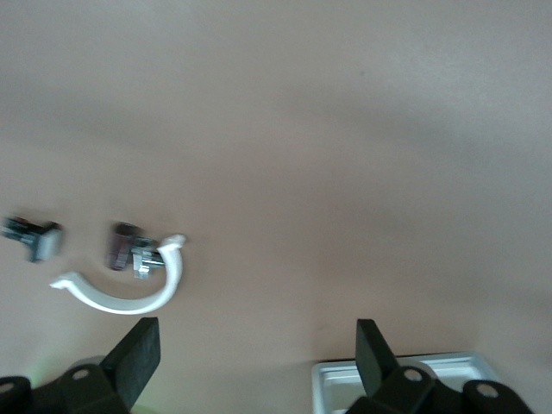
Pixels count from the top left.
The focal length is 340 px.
[request] Distance of point column 376, row 155 from the lens? Tell me briefly.
[reply] The scene depth at point column 376, row 155 is 41.8 cm.
[request] Checking: how far is point column 96, row 186 from point column 508, row 126? Use a full sentence.
[reply] The distance from point column 96, row 186 to point column 508, row 126 is 52.1 cm.
[request] How far does point column 80, row 230 lie from the point of view of this shot? Use a full sentence.
[reply] Point column 80, row 230 appears at a camera distance of 45.4 cm.
[request] How far off is point column 96, row 186 from whoever took this picture? Tell me briefly.
[reply] The scene depth at point column 96, row 186 is 42.7 cm.
[request] Point column 296, row 228 is how far from the camera? Use a full sentence.
[reply] The distance from the camera to point column 296, row 228 is 46.2 cm.
[request] Estimate how far from the lens point column 508, row 126 is. Use a full sentence.
[reply] From where the picture was taken, point column 508, row 126 is about 40.6 cm away.
